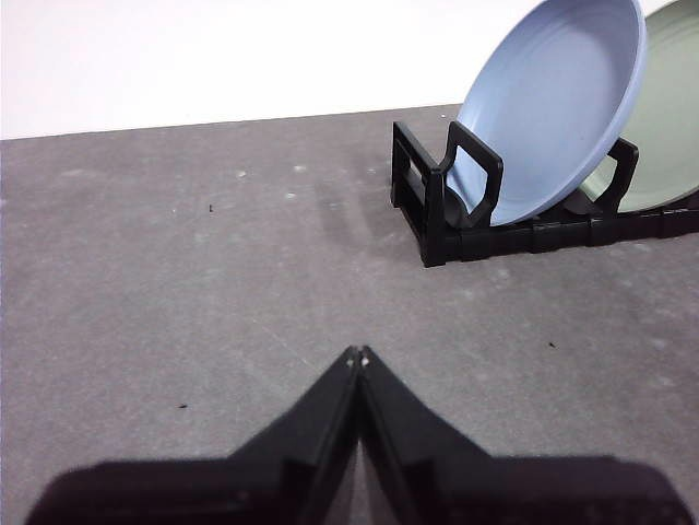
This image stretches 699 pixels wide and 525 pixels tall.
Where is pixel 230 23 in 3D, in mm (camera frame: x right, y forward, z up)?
(-162, 640, 308)

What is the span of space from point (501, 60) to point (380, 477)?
446mm

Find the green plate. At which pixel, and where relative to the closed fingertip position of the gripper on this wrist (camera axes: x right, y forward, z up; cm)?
(665, 131), offset (25.4, 27.7, 13.5)

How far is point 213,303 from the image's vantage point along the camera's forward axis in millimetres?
345

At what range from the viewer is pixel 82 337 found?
31.8 cm

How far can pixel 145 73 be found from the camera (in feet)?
2.129

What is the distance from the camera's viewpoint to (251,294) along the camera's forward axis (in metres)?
0.354

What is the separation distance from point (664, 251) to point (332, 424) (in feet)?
1.276

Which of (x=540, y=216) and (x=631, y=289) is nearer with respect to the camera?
(x=631, y=289)

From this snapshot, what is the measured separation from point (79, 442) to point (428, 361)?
0.190 m

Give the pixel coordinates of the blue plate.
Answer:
(557,104)

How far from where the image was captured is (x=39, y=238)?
16.76 inches

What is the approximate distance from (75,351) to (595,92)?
39.0cm

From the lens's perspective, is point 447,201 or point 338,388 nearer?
point 338,388

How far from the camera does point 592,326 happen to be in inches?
12.40

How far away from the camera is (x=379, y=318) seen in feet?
1.075

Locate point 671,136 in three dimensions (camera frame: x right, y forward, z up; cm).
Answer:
(25.5, 40.5, 10.3)

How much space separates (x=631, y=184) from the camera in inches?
15.85

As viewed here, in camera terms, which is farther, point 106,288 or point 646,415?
point 106,288
